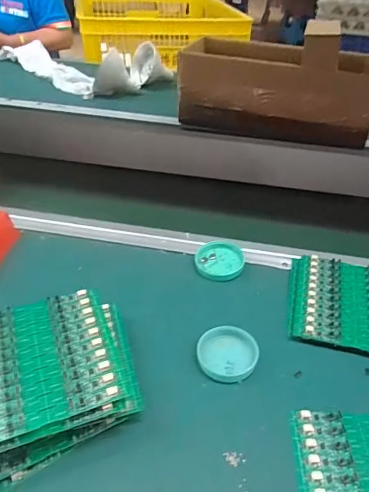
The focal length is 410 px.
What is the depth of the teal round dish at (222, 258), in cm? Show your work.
Endpoints: (194, 261), (245, 261)
Actual size ≈ 7.1 cm
Size in the image = 245 - 194 = 51 px
Distance = focal length × actual size / size in the image = 410 × 7.1 / 51 = 57.1 cm
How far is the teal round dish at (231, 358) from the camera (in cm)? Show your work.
Endpoints: (196, 354), (259, 354)
Actual size ≈ 6.9 cm
Size in the image = 259 - 196 = 63 px
Distance = focal length × actual size / size in the image = 410 × 6.9 / 63 = 44.9 cm
